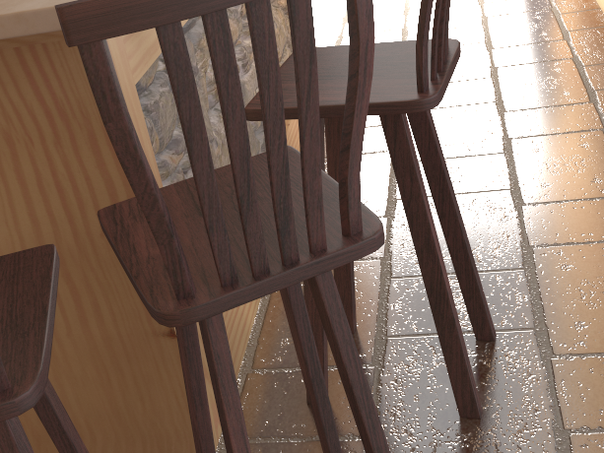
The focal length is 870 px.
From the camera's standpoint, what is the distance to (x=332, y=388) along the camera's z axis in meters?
2.37

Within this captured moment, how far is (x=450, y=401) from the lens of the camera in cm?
225

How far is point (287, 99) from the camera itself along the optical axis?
1900 millimetres

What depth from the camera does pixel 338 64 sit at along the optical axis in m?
2.04

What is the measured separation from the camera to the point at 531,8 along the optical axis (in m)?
4.89

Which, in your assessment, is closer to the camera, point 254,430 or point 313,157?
point 313,157

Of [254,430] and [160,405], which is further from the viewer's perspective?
[254,430]

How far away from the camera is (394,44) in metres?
2.10

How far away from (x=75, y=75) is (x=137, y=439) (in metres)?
0.97

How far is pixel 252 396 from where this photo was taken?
2396 millimetres

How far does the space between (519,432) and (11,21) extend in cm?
149

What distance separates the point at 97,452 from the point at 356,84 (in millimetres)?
1441

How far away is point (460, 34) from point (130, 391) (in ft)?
10.6

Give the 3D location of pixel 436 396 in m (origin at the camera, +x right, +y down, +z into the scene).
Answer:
(0.34, 0.43, 2.27)

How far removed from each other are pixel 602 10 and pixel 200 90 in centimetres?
296

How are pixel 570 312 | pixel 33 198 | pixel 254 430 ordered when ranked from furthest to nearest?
pixel 570 312
pixel 254 430
pixel 33 198

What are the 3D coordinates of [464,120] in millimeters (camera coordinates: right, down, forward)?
(690, -451, 3724)

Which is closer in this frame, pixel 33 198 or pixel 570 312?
pixel 33 198

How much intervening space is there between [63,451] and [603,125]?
2601 mm

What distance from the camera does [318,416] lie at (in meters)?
1.90

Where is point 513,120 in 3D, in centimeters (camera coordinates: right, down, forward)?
(88, -44, 364)

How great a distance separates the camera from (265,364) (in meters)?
2.51

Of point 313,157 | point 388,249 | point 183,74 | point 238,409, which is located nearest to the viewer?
point 183,74
